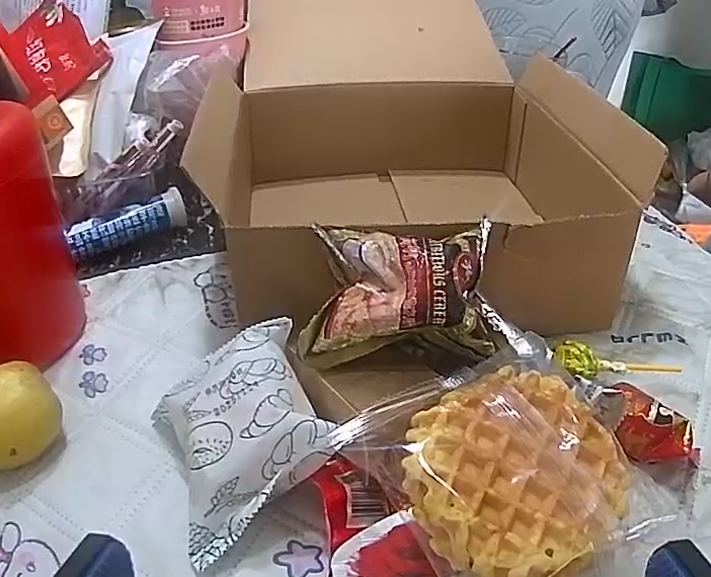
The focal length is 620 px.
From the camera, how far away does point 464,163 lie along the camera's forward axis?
0.554m

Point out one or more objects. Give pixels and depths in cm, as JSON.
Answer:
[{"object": "dark cereal bag", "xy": [402, 291], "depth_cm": 27.4}, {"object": "wrapped waffle", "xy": [509, 483], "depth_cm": 21.1}, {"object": "white illustrated pouch", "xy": [243, 432], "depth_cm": 25.4}, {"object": "open cardboard box", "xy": [417, 178], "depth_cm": 53.9}, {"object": "yellow fruit", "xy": [4, 413], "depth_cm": 26.9}]

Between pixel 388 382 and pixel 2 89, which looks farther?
pixel 2 89

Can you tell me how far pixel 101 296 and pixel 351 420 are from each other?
0.245 m

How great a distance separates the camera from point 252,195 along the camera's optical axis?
523 millimetres

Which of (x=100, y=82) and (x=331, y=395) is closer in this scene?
(x=331, y=395)

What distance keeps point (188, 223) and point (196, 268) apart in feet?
0.258

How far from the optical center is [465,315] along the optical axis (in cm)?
26.9

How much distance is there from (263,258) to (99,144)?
250 millimetres

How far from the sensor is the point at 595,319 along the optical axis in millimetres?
371

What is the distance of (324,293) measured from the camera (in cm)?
33.1

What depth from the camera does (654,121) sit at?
210.7 cm

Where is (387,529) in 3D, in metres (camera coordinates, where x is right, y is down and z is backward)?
(0.012, 0.096, -0.236)

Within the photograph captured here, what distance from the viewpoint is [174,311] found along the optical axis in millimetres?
392

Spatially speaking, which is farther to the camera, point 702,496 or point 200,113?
point 200,113

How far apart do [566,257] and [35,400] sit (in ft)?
0.962

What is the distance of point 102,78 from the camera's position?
49.8cm

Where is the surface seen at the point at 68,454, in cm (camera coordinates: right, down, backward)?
(-15.5, 8.5, -29.9)
